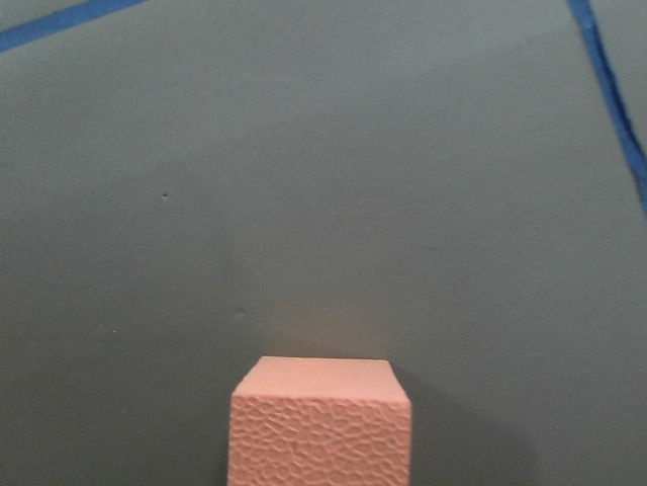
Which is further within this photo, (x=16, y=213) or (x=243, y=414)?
(x=16, y=213)

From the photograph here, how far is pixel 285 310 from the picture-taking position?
216mm

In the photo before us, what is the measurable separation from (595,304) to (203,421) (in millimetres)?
186

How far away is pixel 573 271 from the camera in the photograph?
21.3 centimetres

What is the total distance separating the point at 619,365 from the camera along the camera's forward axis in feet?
0.692

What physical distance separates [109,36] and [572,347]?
10.17 inches

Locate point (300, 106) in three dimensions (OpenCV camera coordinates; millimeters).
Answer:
(-11, -64, 218)

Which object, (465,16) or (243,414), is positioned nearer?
(243,414)

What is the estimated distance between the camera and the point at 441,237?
8.46 inches

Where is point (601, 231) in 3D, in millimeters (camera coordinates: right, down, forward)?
(126, -7, 213)

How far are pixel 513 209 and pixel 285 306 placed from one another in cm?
11.3

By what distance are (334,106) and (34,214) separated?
0.489 feet

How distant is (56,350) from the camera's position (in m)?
0.219

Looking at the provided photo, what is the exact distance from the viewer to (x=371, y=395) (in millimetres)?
159

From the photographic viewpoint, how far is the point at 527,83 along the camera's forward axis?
0.216 meters

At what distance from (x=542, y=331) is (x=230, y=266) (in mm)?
145

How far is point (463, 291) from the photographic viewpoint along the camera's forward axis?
0.214 m

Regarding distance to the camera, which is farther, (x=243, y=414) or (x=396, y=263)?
(x=396, y=263)

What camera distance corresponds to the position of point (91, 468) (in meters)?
0.217

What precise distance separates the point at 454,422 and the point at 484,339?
1.57 inches

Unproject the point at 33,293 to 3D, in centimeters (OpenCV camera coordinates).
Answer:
(-13.6, 2.2, 22.0)
